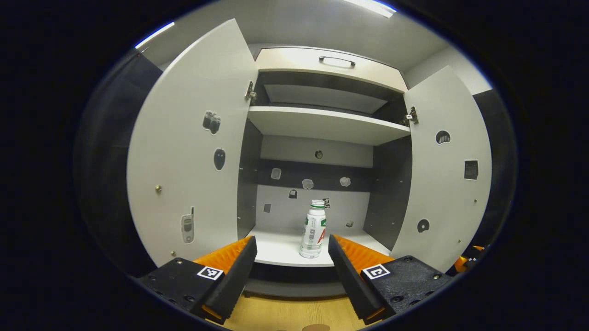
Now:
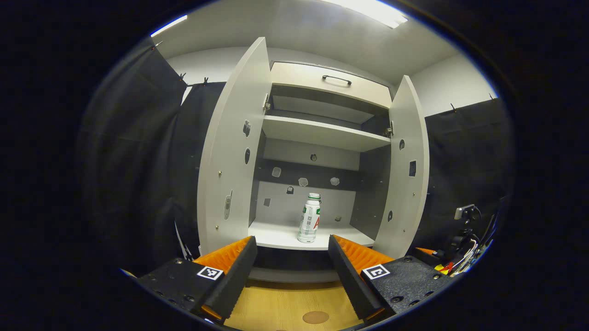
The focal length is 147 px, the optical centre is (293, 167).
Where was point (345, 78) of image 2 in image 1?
[347, 59]
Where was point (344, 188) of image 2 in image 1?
[357, 189]
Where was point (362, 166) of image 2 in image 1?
[377, 163]
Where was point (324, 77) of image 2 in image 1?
[321, 58]
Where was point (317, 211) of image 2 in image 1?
[322, 223]
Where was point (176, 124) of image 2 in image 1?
hidden
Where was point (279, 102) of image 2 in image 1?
[273, 92]
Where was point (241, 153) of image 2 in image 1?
[207, 156]
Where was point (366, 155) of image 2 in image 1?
[380, 149]
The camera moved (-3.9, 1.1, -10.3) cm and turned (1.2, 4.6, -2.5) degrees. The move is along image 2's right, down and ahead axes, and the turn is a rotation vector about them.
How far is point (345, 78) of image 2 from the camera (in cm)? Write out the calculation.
Same point in image 1: (347, 59)
Lens distortion: too large to triangulate
Estimated depth ≈ 44.8 cm
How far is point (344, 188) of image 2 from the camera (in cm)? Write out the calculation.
Same point in image 1: (357, 189)
Lens distortion: small
Without the rotation = (357, 189) rotated by (-1.2, -4.6, 2.5) degrees = (343, 194)
Disparity in y = 194 − 188 = 6 px, too small to triangulate
Estimated depth ≈ 69.8 cm
